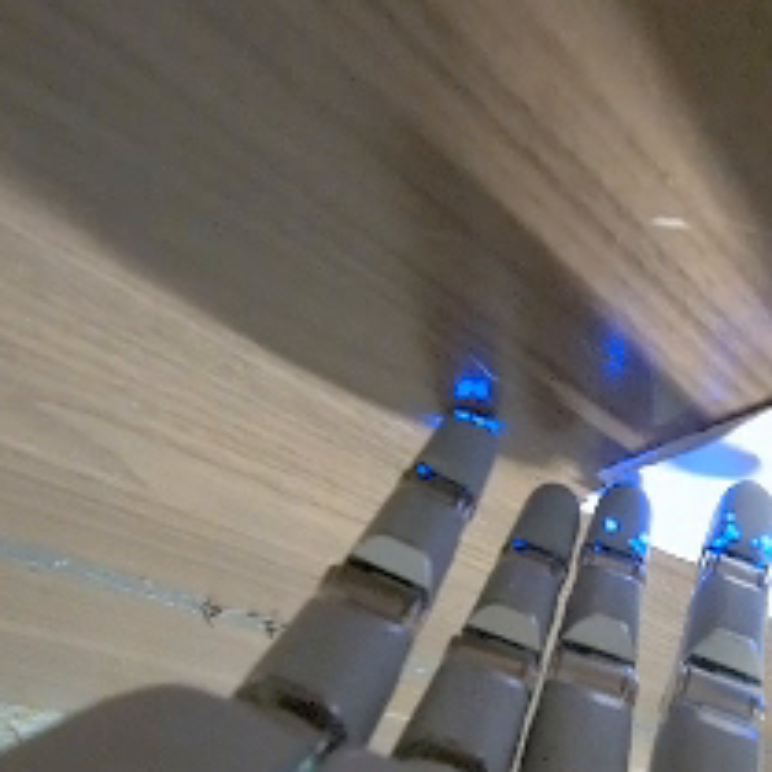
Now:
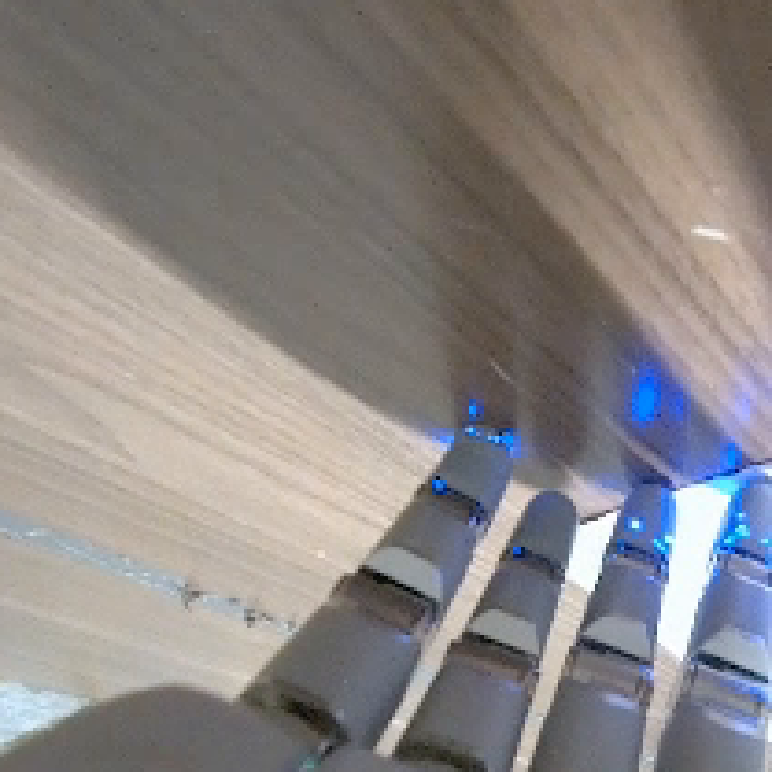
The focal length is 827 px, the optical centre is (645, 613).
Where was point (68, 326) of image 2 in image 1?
[74, 364]
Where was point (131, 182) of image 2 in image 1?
[121, 224]
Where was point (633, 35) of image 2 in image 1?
[576, 43]
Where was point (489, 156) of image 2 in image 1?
[453, 169]
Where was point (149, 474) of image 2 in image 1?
[162, 498]
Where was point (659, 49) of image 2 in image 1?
[602, 55]
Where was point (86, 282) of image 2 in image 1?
[88, 321]
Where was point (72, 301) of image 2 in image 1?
[75, 339]
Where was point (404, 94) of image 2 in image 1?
[368, 118]
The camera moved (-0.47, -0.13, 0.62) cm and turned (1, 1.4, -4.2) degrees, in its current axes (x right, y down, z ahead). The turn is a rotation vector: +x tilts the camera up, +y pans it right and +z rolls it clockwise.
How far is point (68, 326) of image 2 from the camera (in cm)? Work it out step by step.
Same point in image 1: (74, 364)
Lens distortion: small, but non-square pixels can throw off triangulation
Depth by eye ≈ 15.3 cm
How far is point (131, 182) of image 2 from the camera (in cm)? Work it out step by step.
Same point in image 1: (121, 224)
Lens distortion: small, but non-square pixels can throw off triangulation
Depth by eye ≈ 12.0 cm
